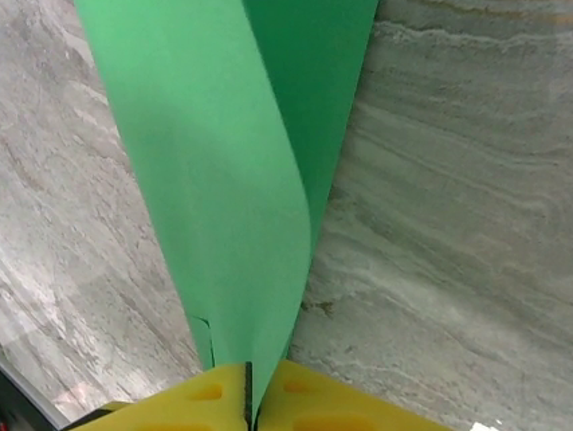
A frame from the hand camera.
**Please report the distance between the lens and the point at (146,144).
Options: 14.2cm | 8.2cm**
14.2cm

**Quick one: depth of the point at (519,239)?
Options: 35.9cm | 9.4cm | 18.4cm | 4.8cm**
9.4cm

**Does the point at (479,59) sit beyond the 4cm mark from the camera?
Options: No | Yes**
Yes

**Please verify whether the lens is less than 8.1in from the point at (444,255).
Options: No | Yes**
Yes

